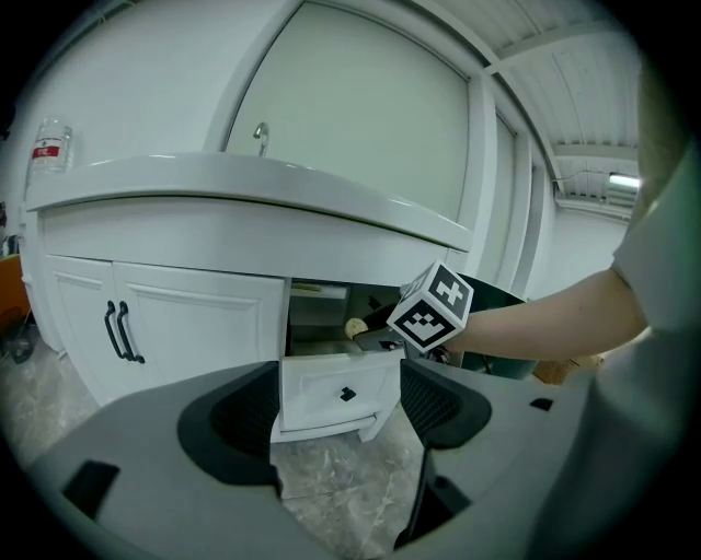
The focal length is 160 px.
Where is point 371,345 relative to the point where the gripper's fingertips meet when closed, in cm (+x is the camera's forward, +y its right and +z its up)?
(14.7, 3.2, -5.3)

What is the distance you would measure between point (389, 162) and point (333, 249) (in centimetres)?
85.7

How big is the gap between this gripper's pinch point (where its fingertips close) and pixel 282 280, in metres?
0.148

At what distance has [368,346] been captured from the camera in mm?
263

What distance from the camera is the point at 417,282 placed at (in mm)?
189

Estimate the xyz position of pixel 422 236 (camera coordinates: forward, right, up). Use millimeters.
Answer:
(255, 124, 71)

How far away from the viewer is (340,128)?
646 mm

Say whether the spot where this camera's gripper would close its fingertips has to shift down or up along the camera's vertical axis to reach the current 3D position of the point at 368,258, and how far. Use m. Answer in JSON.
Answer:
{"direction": "up", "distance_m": 0.085}

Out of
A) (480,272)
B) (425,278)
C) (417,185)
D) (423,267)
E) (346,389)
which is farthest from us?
(480,272)

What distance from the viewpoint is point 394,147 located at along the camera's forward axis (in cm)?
75.7

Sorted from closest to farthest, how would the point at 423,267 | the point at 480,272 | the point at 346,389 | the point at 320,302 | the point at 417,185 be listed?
the point at 423,267, the point at 346,389, the point at 320,302, the point at 417,185, the point at 480,272

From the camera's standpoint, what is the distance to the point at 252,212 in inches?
6.75

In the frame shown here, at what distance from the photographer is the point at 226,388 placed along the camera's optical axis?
0.161 feet

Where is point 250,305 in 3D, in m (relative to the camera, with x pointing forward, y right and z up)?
(0.205, -0.131, -0.035)

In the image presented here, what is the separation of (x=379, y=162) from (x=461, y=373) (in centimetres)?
97.4

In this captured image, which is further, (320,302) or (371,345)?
(320,302)

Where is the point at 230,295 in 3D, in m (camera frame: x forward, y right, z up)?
(0.191, -0.153, -0.021)

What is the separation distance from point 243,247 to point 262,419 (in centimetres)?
18.1

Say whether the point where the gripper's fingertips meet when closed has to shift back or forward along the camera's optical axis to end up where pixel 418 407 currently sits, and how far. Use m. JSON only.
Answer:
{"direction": "back", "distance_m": 0.042}

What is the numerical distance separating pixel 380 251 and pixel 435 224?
112 mm

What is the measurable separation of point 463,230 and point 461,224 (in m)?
1.004

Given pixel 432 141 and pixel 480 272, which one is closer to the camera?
pixel 432 141

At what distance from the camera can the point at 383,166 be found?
0.777 metres

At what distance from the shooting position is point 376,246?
23.9cm

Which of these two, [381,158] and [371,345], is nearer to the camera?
[371,345]

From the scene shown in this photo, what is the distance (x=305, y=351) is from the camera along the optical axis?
1.509 feet

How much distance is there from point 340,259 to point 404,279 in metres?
0.123
